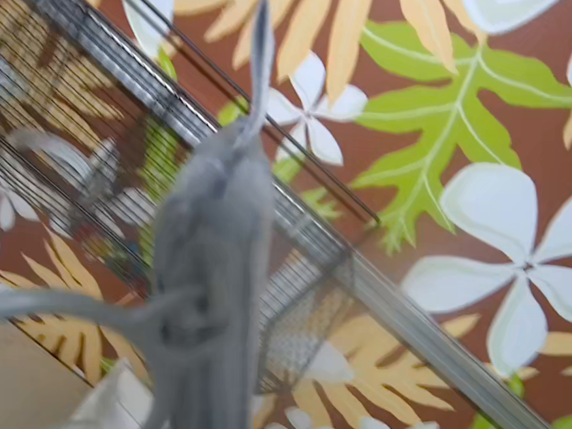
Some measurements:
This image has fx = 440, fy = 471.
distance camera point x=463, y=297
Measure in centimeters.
50.7
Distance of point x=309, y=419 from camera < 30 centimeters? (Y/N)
N
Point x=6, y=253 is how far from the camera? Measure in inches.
21.2
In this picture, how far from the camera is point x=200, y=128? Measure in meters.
0.436
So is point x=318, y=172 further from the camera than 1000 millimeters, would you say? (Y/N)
N
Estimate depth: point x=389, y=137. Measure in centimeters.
45.8
